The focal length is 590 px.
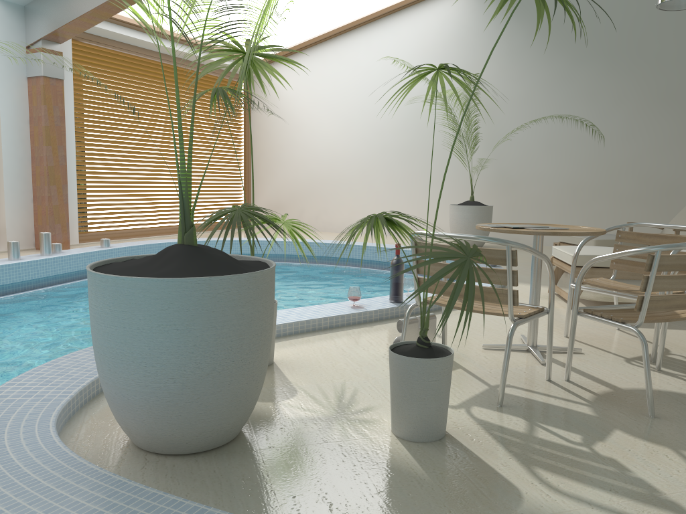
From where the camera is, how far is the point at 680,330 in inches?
158

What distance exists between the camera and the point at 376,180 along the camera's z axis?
10823mm

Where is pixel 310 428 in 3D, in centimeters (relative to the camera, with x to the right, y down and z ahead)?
(-13, 67, 230)

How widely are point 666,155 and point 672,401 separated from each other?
7.09m

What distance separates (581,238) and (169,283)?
5.34 metres

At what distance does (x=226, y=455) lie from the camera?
6.78 ft

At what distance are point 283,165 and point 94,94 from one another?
12.5 ft

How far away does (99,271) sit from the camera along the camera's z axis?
6.88 ft

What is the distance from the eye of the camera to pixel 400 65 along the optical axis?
10378 mm

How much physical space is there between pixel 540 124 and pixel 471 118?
1133mm

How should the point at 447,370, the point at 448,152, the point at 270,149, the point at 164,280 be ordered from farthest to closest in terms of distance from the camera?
the point at 270,149 → the point at 448,152 → the point at 447,370 → the point at 164,280

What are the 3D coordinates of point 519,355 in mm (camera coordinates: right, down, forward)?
(999, 555, 3362)

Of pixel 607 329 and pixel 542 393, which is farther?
pixel 607 329

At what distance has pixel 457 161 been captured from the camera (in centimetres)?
1008

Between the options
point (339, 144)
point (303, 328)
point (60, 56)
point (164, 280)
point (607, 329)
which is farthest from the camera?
point (339, 144)

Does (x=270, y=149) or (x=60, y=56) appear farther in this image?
(x=270, y=149)

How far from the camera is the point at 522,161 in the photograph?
31.4 feet

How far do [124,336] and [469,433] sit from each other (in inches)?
51.8

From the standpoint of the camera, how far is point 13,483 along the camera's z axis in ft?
5.55

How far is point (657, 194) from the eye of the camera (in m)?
8.72

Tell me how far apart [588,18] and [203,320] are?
8.99 meters

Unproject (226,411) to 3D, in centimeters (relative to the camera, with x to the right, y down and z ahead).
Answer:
(-40, 53, 202)

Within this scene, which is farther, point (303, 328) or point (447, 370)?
point (303, 328)
